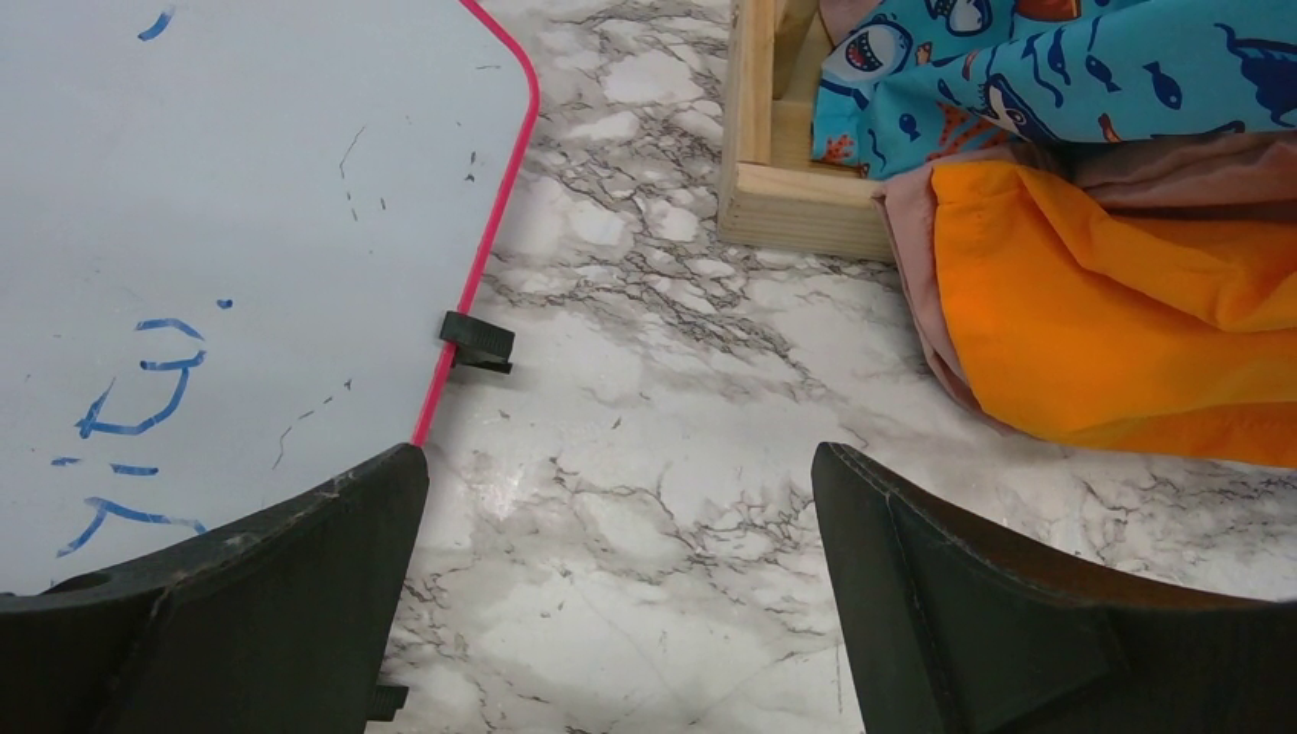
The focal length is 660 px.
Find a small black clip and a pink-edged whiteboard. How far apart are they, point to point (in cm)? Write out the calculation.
Small black clip: pixel (484, 343), depth ≈ 28.9 cm
Pink-edged whiteboard: pixel (263, 149), depth ≈ 23.5 cm
Gap in the image plane ≈ 9.4 cm
Depth gap = 28.9 - 23.5 = 5.4 cm
Distance = sqrt(gap in the image plane^2 + depth gap^2) = sqrt(9.4^2 + 5.4^2) = 10.8 cm
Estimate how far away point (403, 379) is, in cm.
27.6
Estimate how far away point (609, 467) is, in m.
0.323
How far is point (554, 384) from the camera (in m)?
0.333
